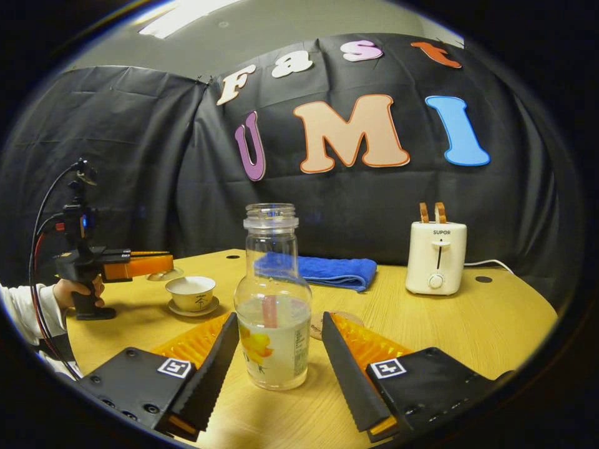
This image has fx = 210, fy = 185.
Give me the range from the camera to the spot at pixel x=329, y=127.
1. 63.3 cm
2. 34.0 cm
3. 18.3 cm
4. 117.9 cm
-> 1
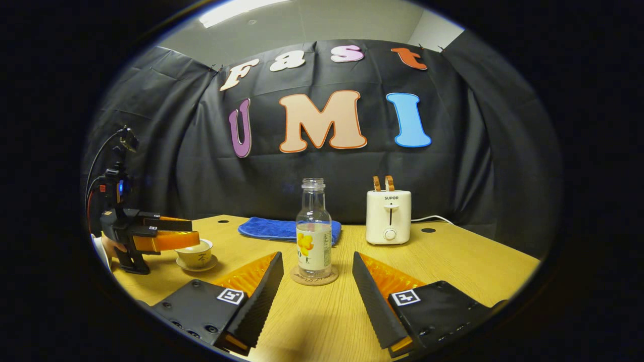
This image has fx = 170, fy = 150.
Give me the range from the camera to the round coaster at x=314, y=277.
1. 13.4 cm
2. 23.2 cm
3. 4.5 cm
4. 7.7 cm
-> 2
